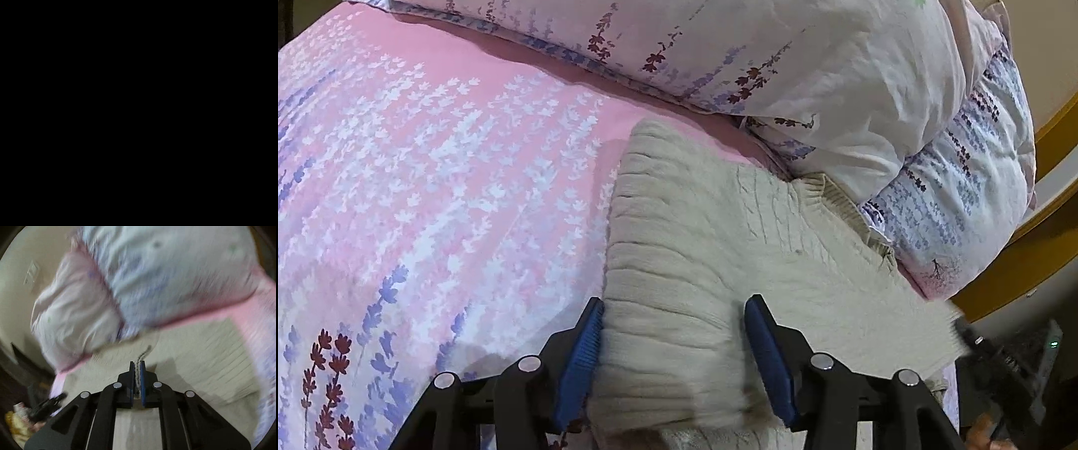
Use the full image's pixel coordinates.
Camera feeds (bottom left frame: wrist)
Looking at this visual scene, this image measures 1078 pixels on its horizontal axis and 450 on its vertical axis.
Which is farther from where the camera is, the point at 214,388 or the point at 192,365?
the point at 192,365

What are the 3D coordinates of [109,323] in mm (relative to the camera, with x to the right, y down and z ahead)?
(-68, -34, 266)

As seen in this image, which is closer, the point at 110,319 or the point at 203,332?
the point at 203,332

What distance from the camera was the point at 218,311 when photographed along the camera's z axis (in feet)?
0.478

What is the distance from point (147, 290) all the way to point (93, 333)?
16.8 centimetres

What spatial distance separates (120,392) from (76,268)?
0.958ft

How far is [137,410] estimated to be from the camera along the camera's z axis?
0.123 meters

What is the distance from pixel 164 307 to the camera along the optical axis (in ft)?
0.576

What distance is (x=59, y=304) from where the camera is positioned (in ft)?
0.689

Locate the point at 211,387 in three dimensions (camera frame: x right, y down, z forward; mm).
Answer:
(89, 59, 89)

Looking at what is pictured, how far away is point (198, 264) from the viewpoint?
0.111 m

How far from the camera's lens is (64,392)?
26.4 centimetres

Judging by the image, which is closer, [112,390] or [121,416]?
[112,390]

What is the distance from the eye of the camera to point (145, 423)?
0.339 feet

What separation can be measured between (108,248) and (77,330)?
0.687ft

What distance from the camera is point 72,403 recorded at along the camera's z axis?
0.168ft

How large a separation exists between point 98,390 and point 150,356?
0.432 ft
